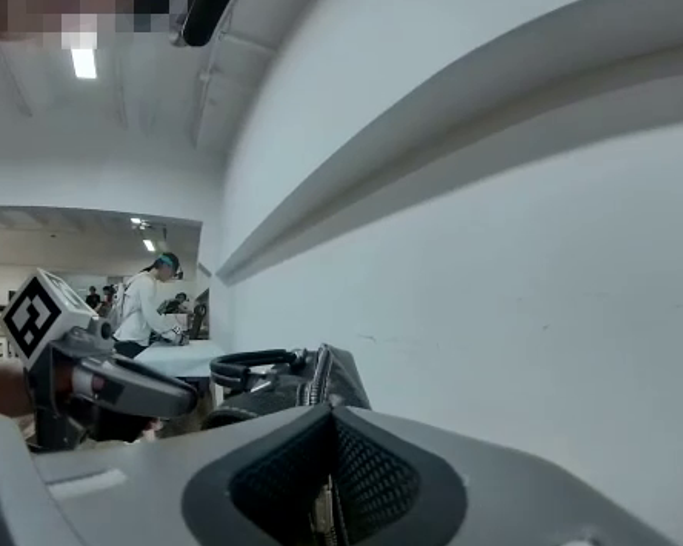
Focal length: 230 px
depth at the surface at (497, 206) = 0.421m
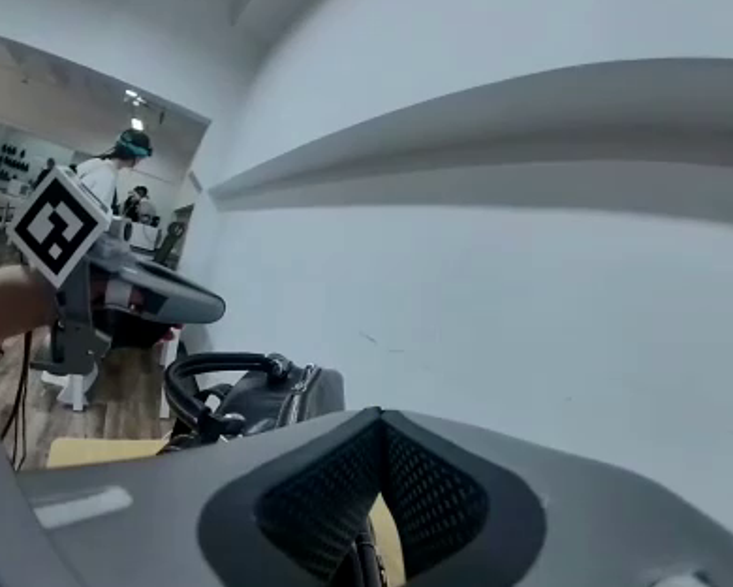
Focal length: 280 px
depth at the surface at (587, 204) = 0.390m
